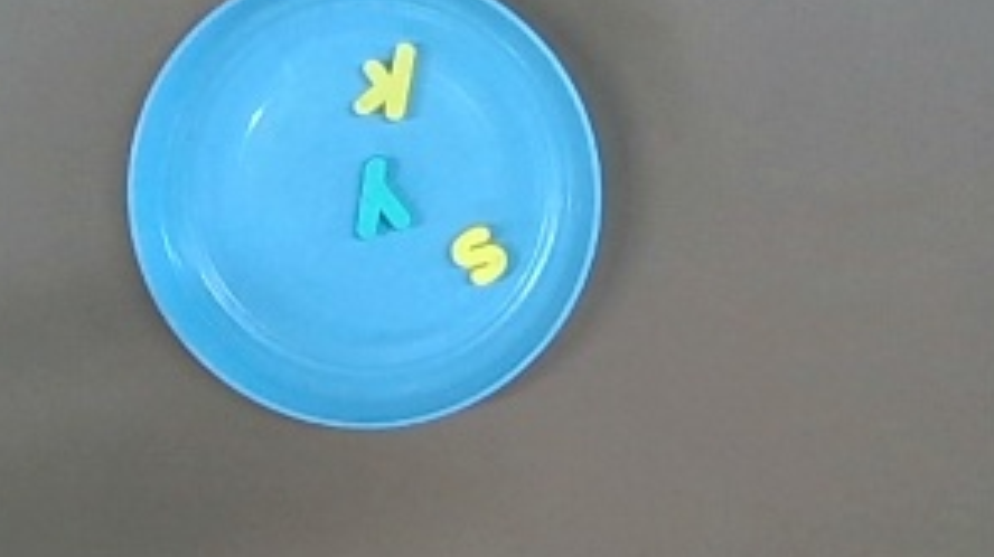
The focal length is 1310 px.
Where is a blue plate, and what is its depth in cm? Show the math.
Position in the image: (226, 253)
Opposite edges: (129, 194), (602, 194)
Size in pixels = 602 − 129 = 473 px
Real size ≈ 19.9 cm
Depth = focal length × real size / size in pixels = 1310 × 19.9 / 473 = 55.1 cm
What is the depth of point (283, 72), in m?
0.56
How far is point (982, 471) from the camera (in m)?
0.58
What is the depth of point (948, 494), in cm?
57.7
